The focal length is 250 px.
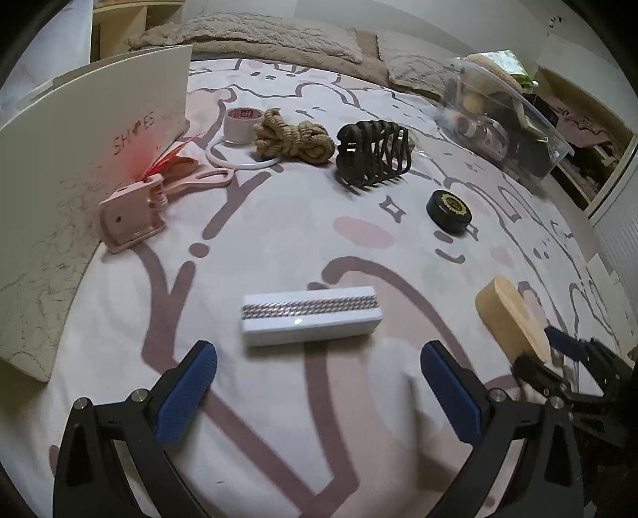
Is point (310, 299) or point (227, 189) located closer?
point (310, 299)

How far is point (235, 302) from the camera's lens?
0.13 m

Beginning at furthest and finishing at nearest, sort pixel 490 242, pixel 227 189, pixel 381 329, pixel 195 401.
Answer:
pixel 490 242 → pixel 227 189 → pixel 381 329 → pixel 195 401

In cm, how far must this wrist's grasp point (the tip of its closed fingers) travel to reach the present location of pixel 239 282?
5.2

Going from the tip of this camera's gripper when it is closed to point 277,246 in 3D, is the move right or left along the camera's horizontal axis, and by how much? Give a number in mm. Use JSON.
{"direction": "left", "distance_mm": 24}

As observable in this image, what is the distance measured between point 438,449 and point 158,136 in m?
0.33

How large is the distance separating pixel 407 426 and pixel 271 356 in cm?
7.9

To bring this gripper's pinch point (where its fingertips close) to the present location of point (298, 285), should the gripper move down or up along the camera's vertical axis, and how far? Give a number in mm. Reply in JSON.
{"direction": "up", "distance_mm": 28}

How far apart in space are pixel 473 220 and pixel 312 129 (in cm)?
20.3

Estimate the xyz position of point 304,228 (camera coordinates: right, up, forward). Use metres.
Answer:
(-0.008, 0.031, 0.169)

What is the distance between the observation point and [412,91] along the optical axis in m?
0.63

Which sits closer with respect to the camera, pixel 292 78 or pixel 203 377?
pixel 203 377

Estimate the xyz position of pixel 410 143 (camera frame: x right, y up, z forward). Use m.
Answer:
(0.120, 0.166, 0.266)

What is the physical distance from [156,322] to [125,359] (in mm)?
27

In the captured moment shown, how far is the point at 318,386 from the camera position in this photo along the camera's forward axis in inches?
4.26

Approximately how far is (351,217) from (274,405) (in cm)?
14.4

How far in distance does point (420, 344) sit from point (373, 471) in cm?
7.9

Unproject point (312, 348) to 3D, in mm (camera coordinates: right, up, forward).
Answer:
(-2, -38, 119)

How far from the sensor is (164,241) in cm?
14.0

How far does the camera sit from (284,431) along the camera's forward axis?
0.299 ft

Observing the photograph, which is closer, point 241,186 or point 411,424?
point 411,424

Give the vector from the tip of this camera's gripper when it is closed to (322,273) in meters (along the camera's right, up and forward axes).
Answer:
(0.004, 0.035, 0.019)

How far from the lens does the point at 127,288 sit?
0.11 metres

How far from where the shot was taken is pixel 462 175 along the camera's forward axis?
1.046 feet

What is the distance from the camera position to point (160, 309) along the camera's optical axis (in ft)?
0.37

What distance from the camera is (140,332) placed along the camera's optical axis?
0.10 meters

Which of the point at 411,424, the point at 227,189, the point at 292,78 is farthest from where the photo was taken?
the point at 292,78
